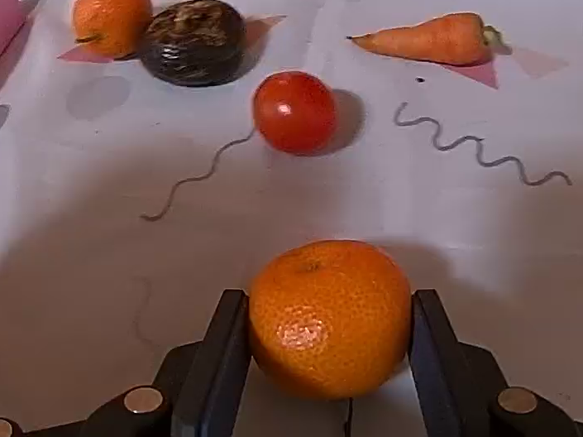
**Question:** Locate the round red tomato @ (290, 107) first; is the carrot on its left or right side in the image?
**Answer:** right

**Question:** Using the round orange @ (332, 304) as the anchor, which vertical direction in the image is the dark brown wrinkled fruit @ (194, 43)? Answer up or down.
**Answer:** up

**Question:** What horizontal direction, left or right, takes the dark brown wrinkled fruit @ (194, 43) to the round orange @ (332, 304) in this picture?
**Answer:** right

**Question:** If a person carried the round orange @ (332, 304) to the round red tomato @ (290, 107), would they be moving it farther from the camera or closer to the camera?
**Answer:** farther

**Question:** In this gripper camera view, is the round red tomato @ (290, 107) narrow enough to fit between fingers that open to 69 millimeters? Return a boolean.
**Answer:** true

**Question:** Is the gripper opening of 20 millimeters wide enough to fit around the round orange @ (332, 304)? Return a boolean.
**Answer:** false

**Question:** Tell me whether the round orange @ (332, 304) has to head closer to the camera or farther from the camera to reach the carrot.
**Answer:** farther

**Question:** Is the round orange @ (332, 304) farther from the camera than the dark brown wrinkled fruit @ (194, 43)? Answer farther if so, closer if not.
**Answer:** closer

